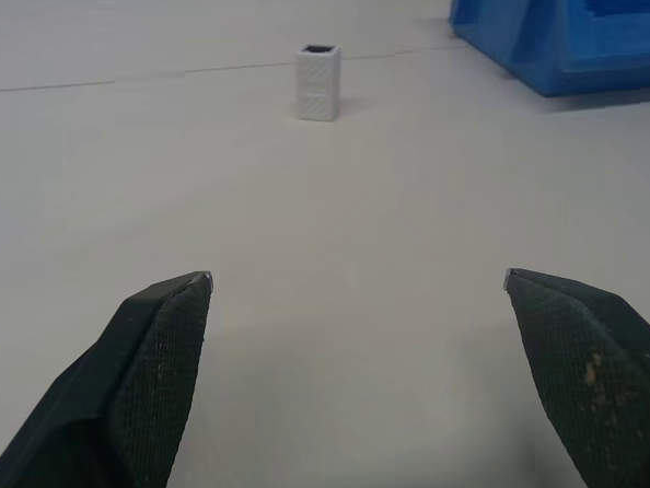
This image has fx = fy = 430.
Measured from the camera, the surface at (575, 381) is 7.4 centimetres away.
The z-distance from the camera to the surface at (566, 364) is 7.7 centimetres.
The surface at (595, 294) has a depth from the camera of 7.5 centimetres.
Relative to the camera, the surface at (194, 311) sits at a depth of 8.9 centimetres.
In this image, the depth of the surface at (147, 356) is roughly 6.6 centimetres.
